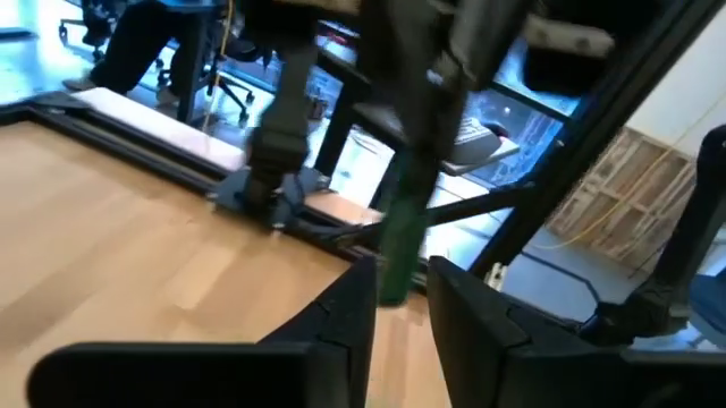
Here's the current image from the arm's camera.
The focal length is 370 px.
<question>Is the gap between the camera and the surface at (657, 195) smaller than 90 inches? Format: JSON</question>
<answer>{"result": false}</answer>
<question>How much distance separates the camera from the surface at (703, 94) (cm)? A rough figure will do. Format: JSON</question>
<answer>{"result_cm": 248}</answer>
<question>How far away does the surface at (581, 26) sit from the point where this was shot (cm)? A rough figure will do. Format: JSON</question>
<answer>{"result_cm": 17}</answer>
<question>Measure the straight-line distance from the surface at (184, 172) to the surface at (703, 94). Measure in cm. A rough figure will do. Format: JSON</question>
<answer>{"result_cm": 329}</answer>
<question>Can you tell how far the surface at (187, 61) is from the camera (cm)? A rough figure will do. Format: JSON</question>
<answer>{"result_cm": 201}</answer>
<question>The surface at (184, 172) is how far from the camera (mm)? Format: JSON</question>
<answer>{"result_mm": 574}</answer>
